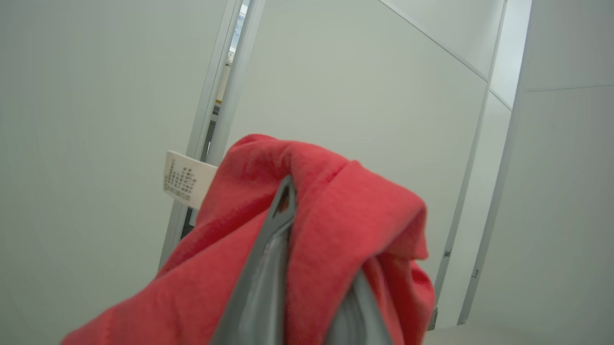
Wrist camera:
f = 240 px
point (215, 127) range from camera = 53.8 cm
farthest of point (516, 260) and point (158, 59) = Point (516, 260)
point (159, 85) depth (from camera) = 47.1 cm
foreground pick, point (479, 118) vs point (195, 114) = Point (195, 114)
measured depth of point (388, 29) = 71.3 cm
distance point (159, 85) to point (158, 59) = 4.9 cm
